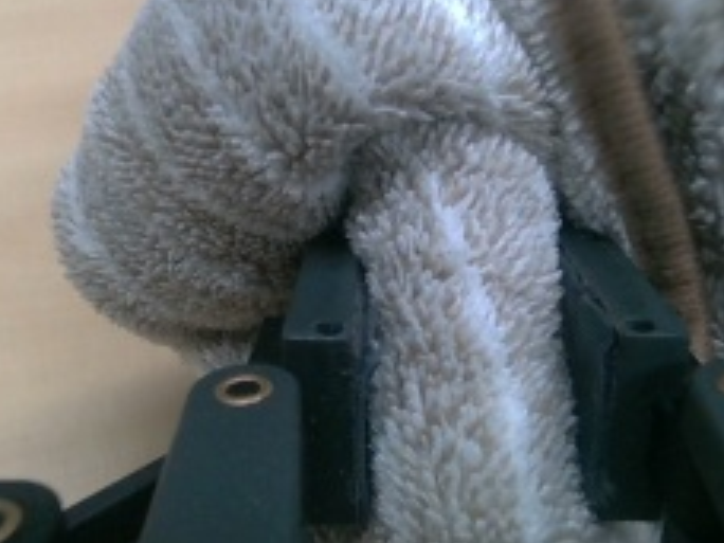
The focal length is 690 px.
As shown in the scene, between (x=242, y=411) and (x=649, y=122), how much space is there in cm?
6.3

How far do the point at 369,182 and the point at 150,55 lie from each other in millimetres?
34

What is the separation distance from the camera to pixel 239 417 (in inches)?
2.66

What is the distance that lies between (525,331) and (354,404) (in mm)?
23

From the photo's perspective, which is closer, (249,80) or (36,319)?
(249,80)

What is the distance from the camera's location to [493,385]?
80 millimetres

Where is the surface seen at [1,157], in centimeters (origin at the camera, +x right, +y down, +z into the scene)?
(-10.8, -3.5, 20.8)

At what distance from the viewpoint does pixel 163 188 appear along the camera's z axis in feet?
0.313

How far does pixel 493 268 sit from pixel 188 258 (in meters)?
0.044

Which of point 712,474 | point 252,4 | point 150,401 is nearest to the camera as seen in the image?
point 712,474

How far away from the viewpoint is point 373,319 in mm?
87

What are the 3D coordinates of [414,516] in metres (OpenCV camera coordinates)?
(0.006, 0.027, 0.078)

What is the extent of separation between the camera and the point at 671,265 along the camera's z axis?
0.094 metres

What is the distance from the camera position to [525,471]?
78mm

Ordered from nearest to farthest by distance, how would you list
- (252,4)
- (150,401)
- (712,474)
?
(712,474)
(252,4)
(150,401)

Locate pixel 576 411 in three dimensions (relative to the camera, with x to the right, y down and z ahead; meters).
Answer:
(0.026, 0.017, 0.083)

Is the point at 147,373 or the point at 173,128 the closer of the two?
the point at 173,128

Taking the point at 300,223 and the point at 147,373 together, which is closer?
the point at 300,223

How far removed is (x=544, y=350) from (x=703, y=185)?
0.106 ft

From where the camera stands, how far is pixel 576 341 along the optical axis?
84 mm

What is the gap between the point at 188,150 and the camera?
0.300 ft

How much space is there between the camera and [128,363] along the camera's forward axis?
0.563 ft
